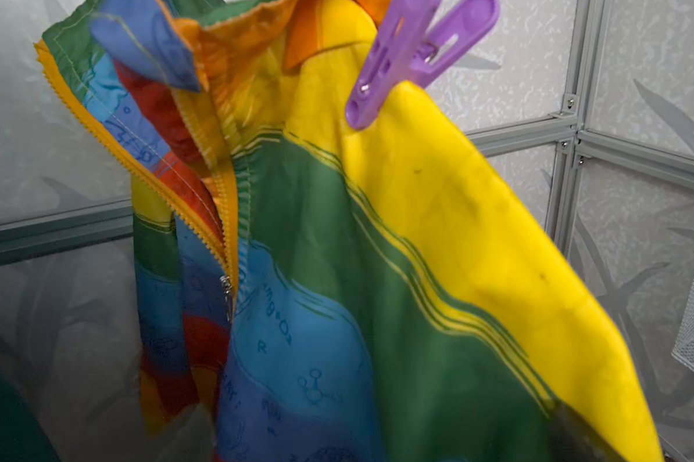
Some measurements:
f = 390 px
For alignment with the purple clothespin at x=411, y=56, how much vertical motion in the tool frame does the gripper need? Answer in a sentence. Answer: You need 7.4 cm up.
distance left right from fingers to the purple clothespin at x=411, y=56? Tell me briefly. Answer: Looks like 0.7 cm right.
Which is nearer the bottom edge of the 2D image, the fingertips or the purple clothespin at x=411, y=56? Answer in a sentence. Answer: The fingertips are closer to the bottom edge than the purple clothespin at x=411, y=56.
